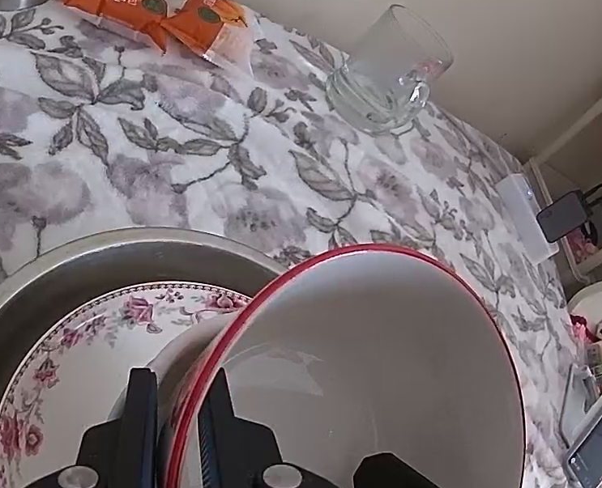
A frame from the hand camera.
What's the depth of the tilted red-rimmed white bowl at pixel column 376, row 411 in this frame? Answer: ~16.5 centimetres
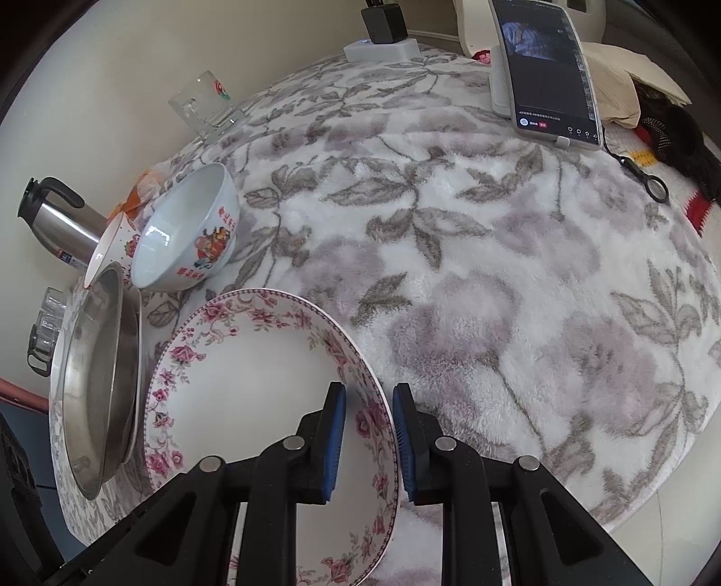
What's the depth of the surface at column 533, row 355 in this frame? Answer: ~11.4 centimetres
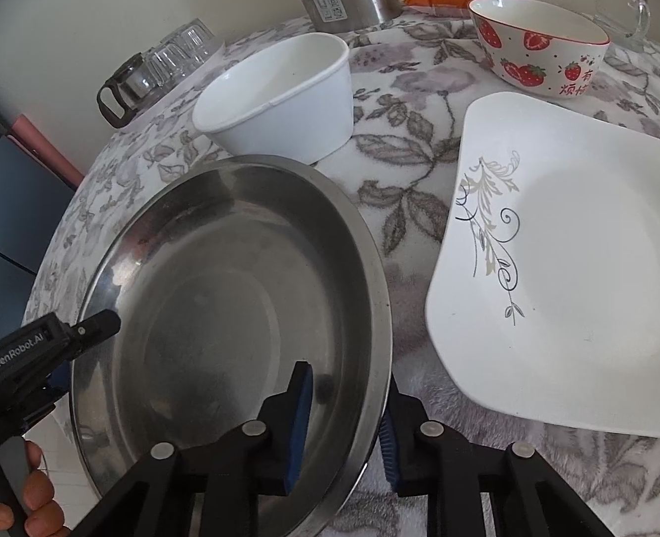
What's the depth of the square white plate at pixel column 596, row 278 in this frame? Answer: ~10.1 centimetres
